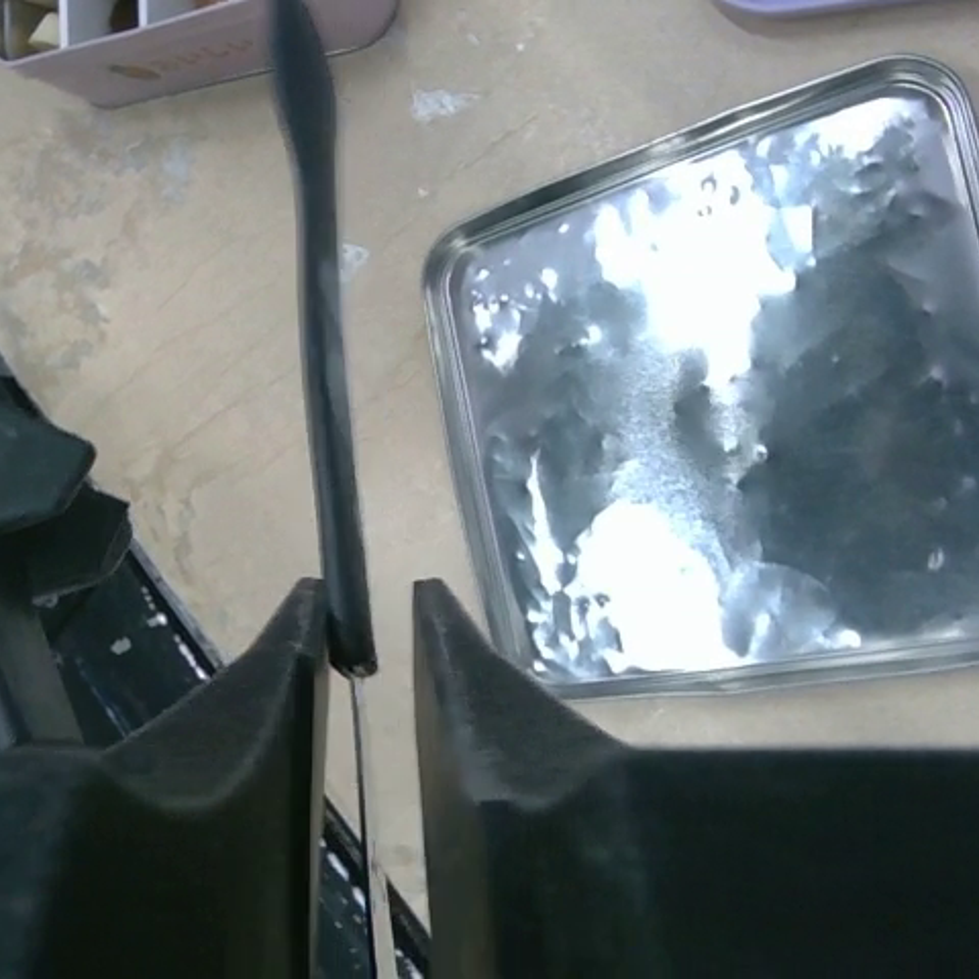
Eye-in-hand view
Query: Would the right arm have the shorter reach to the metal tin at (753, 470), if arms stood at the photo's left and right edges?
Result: yes
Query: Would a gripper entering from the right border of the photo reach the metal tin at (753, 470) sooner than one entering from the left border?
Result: yes
